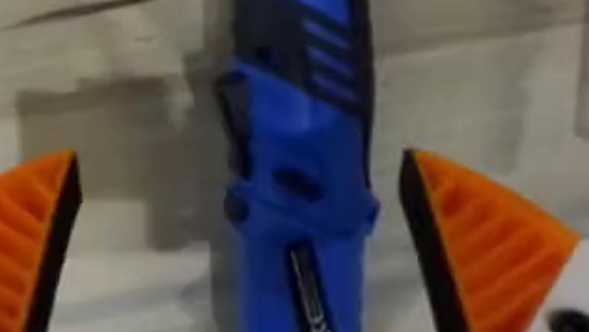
From the viewpoint of this shot, is pixel x=410, y=124 under 10 cm away? True or false?
Answer: false
For this image, determine the depth of pixel x=243, y=60. A rough figure will do. Tell me briefly.
Answer: Maybe 22 cm.
Depth estimate for pixel x=392, y=291, please. A rough figure will do. Tell me briefly.
Answer: It's roughly 30 cm from the lens.
